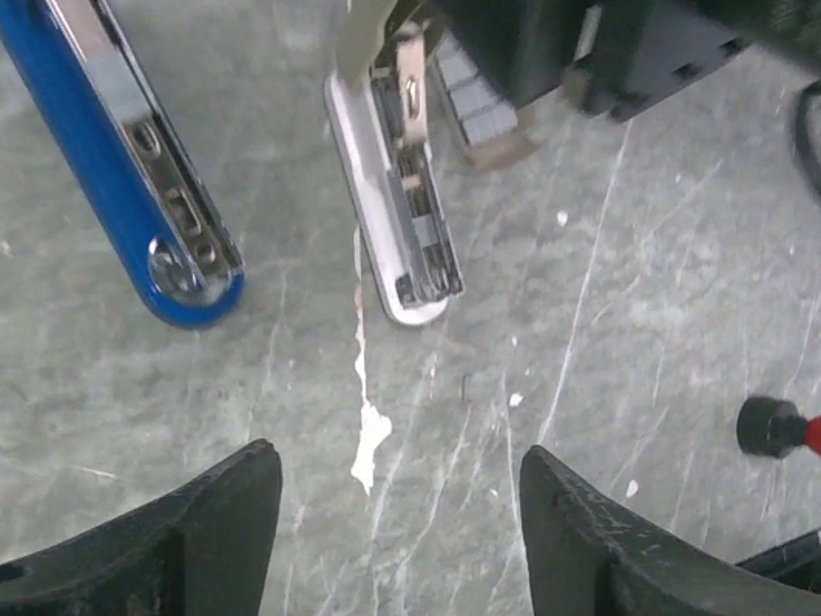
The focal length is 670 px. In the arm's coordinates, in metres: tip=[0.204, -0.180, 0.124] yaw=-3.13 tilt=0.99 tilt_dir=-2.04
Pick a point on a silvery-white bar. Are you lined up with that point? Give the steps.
Silvery-white bar: pixel (397, 216)
Going straight down, the gripper lands at: (220, 404)
Gap right in the image ~ 0.069 m
Gap up in the image ~ 0.075 m
Image right, in the arm's axes = (cos(yaw), sin(yaw)) = (cos(-3.13), sin(-3.13)) = (-1.000, -0.012)
Image up, in the arm's axes = (-sin(yaw), cos(yaw)) = (0.012, -1.000)
Move = gap right * image right + gap up * image up = 0.069 * (-1.000, -0.012) + 0.075 * (0.012, -1.000) = (-0.068, -0.076) m
Target = tip + move = (0.204, -0.180) + (-0.068, -0.076) = (0.136, -0.256) m
Distance to move = sqrt((-0.068)**2 + (-0.076)**2) = 0.102 m
Lined up (within 0.02 m)? 0.102 >= 0.02, so no
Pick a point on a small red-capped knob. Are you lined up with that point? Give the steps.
Small red-capped knob: pixel (814, 433)
Going straight down, the gripper lands at: (220, 404)
Gap right in the image ~ 0.350 m
Gap up in the image ~ -0.029 m
Image right, in the arm's axes = (cos(yaw), sin(yaw)) = (cos(-3.13), sin(-3.13)) = (-1.000, -0.012)
Image up, in the arm's axes = (-sin(yaw), cos(yaw)) = (0.012, -1.000)
Move = gap right * image right + gap up * image up = 0.350 * (-1.000, -0.012) + (-0.029) * (0.012, -1.000) = (-0.350, 0.025) m
Target = tip + move = (0.204, -0.180) + (-0.350, 0.025) = (-0.146, -0.155) m
Distance to move = sqrt((-0.350)**2 + 0.025**2) = 0.351 m
Lined up (within 0.02 m)? 0.351 >= 0.02, so no
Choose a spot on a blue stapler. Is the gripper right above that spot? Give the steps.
Blue stapler: pixel (119, 170)
Going straight down, the gripper lands at: (220, 404)
Gap right in the image ~ -0.038 m
Gap up in the image ~ 0.076 m
Image right, in the arm's axes = (cos(yaw), sin(yaw)) = (cos(-3.13), sin(-3.13)) = (-1.000, -0.012)
Image up, in the arm's axes = (-sin(yaw), cos(yaw)) = (0.012, -1.000)
Move = gap right * image right + gap up * image up = -0.038 * (-1.000, -0.012) + 0.076 * (0.012, -1.000) = (0.039, -0.076) m
Target = tip + move = (0.204, -0.180) + (0.039, -0.076) = (0.243, -0.256) m
Distance to move = sqrt(0.039**2 + (-0.076)**2) = 0.085 m
Lined up (within 0.02 m)? 0.085 >= 0.02, so no
